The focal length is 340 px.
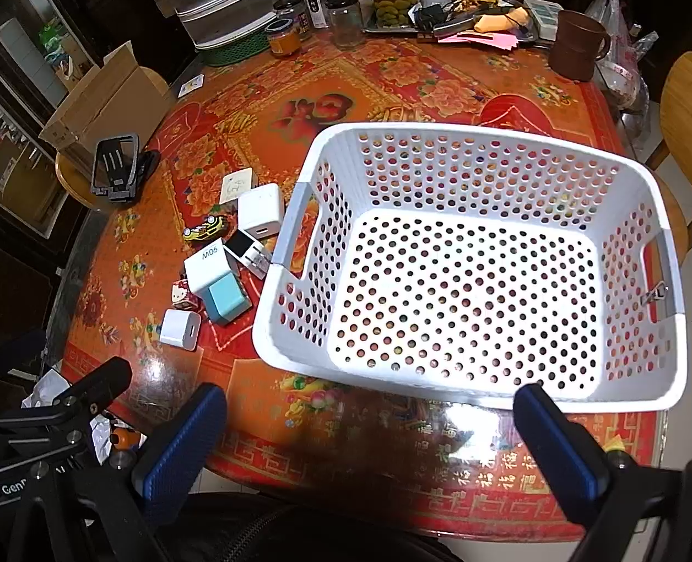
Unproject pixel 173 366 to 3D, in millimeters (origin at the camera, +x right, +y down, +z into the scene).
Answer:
(-218, 106, 379)

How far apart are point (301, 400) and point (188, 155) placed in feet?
1.52

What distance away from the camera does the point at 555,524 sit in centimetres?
22.2

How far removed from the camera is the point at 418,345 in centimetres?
30.9

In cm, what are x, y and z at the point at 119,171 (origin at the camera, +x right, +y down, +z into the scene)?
(-40.8, -19.6, 48.6)

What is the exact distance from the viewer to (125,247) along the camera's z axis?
1.582ft

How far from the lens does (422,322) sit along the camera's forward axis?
1.040ft

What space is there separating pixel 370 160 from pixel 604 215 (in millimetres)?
248

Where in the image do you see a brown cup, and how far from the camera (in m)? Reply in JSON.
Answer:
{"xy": [574, 43], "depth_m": 0.363}

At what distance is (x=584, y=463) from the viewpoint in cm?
6.2

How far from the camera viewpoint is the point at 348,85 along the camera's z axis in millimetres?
504

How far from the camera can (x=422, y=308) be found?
0.32 meters

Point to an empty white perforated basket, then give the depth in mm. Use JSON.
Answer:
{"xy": [291, 316], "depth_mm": 256}

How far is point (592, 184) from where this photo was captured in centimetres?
25.2

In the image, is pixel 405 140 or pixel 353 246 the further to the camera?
pixel 353 246

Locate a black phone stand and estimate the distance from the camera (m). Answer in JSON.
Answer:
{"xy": [115, 164], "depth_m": 0.479}

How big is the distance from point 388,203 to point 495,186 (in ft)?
0.39

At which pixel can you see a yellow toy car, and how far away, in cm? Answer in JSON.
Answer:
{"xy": [205, 228], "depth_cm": 40.5}

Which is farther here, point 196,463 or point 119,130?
point 119,130

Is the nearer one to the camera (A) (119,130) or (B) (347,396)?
(B) (347,396)

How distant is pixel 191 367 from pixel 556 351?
1.321 feet
